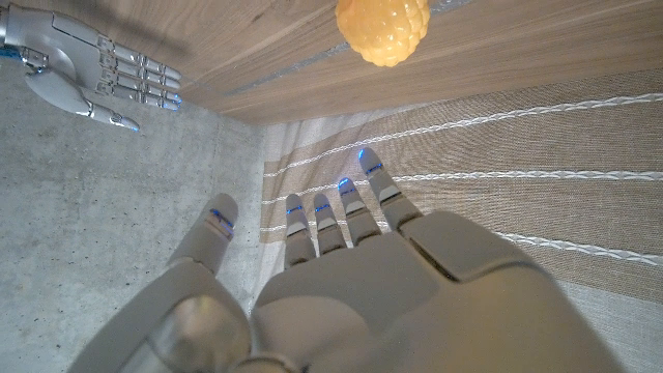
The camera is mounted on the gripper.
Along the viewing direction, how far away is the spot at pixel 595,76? Estimated at 36.6 cm.
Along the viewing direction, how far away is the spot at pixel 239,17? Estimated at 35.7 cm.
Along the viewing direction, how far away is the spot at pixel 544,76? Estimated at 38.6 cm.
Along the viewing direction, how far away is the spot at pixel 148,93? Estimated at 42.3 cm.
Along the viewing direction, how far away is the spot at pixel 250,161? Estimated at 101.6 cm.
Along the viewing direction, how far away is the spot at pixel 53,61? Estimated at 33.1 cm.
